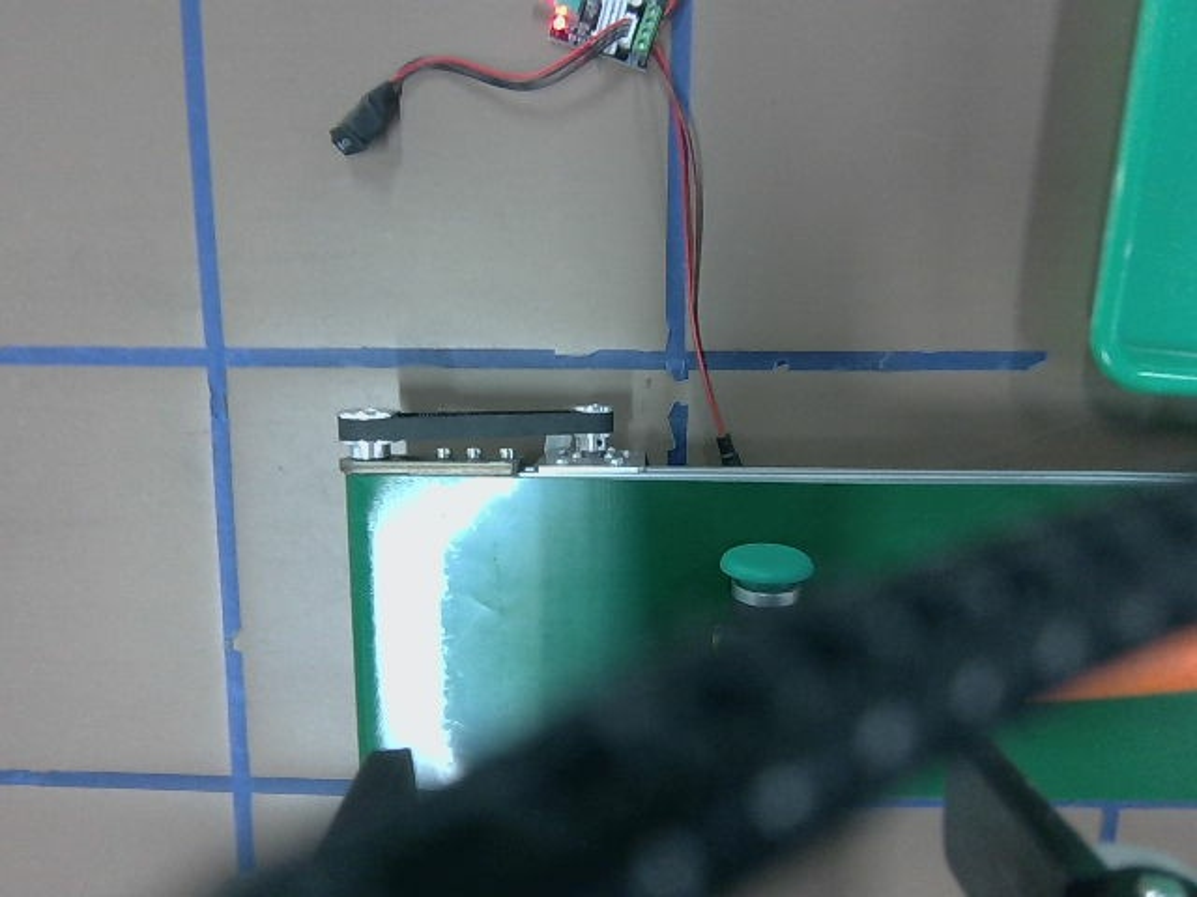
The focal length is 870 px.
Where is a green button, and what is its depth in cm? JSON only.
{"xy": [758, 565], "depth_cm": 37.1}
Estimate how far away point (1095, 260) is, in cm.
42.9
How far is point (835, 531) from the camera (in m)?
0.378
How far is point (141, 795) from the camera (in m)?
0.488
